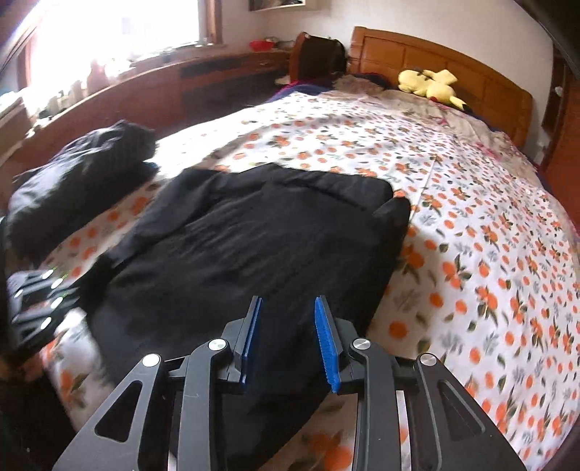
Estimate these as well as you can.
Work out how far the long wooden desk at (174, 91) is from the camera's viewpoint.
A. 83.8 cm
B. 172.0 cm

A

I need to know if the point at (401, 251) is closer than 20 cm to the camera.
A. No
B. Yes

A

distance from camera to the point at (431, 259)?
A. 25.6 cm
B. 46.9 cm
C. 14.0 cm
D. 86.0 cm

A

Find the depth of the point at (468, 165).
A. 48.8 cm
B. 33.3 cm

A

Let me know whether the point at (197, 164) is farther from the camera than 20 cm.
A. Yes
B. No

A

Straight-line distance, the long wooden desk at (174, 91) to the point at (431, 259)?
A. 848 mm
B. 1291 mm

B

